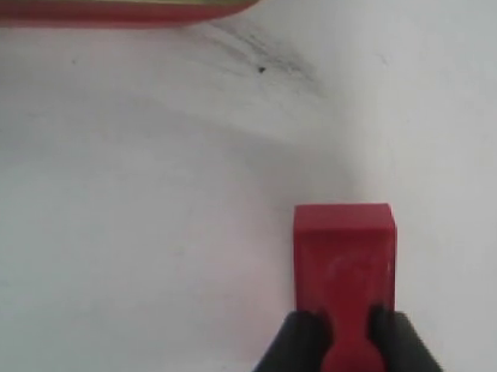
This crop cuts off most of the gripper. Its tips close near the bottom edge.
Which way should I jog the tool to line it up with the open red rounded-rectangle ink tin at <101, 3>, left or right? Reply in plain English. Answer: Relative to the end effector, the open red rounded-rectangle ink tin at <101, 3> falls on the left.
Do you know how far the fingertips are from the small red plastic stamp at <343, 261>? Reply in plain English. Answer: Straight-line range from the fingertips to the small red plastic stamp at <343, 261>: 0.022 m.
